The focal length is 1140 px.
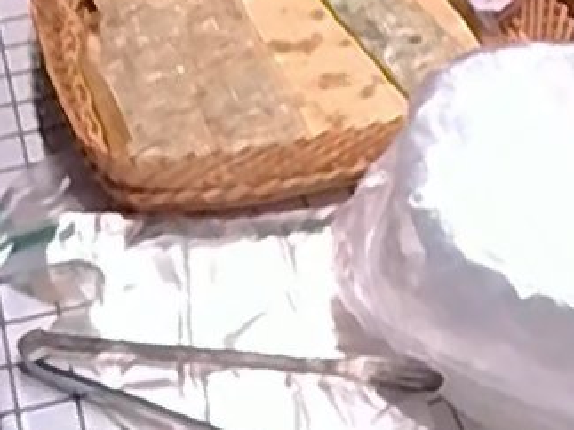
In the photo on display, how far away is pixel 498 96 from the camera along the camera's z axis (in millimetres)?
675

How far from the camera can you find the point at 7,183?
0.85 metres

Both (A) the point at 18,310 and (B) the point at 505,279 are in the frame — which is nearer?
(B) the point at 505,279

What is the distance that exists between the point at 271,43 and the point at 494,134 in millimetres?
311

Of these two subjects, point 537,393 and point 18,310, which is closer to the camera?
point 537,393

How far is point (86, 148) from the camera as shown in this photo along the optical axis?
76.8 cm

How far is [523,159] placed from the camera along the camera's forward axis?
25.32 inches

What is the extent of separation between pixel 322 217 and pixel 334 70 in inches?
5.61

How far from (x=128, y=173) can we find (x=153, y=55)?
133 millimetres

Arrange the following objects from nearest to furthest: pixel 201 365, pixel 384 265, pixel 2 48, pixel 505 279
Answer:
pixel 505 279, pixel 384 265, pixel 201 365, pixel 2 48

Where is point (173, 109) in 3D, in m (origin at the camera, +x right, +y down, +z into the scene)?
(-0.084, -0.079, 0.853)

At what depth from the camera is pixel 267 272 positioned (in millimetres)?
807

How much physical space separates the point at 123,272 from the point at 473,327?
277 millimetres

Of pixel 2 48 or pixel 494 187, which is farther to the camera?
pixel 2 48

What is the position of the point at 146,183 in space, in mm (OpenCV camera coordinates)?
(-95, -21, 782)

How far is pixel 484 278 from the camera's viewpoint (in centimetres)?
61.0

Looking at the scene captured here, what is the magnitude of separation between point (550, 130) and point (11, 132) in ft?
1.38

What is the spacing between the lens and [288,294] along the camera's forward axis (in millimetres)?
799

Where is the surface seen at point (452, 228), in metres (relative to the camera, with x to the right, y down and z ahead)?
(0.090, 0.007, 0.623)

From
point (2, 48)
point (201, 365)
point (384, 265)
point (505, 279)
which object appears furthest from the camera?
point (2, 48)

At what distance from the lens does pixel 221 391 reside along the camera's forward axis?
2.483 ft

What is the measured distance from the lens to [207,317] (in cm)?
79.0

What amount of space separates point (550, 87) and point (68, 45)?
0.36 metres
